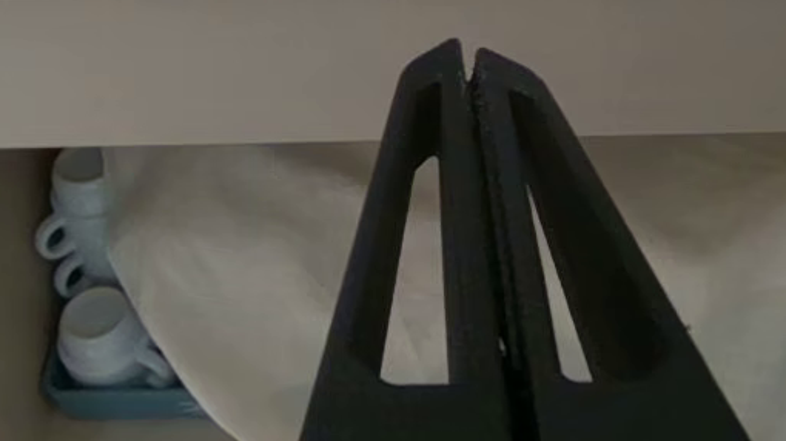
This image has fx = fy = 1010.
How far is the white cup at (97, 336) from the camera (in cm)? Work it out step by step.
True size ≈ 7.9 cm
Endpoints: (72, 298), (129, 384)
Apparent size = sqrt((129 - 72)^2 + (384 - 298)^2) = 103 px
Distance from the camera = focal length * true size / apparent size = 1010 * 7.9 / 103 = 77.5 cm
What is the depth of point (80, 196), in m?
0.754
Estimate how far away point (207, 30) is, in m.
0.408
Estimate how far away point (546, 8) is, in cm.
39.6
